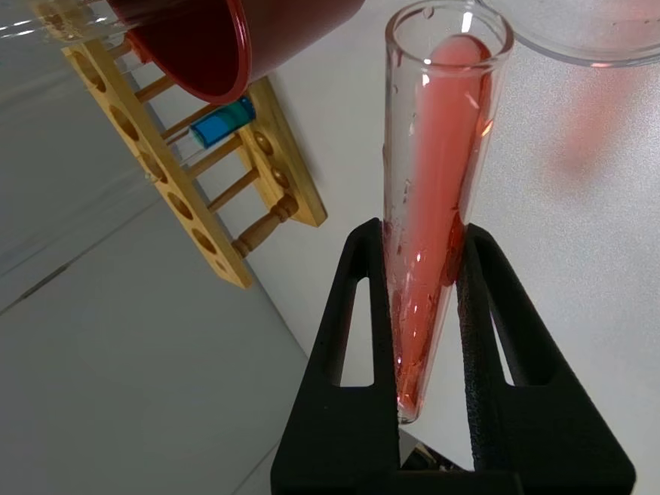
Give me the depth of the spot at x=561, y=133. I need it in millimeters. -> About 191 millimeters.
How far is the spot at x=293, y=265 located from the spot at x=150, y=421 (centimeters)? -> About 26.6 centimeters.
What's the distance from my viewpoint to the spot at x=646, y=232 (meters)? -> About 0.191 meters.
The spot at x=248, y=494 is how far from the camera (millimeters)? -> About 733 millimeters.
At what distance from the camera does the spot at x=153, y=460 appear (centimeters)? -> About 61.1 centimeters.
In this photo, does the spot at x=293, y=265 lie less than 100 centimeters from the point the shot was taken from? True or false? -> True.
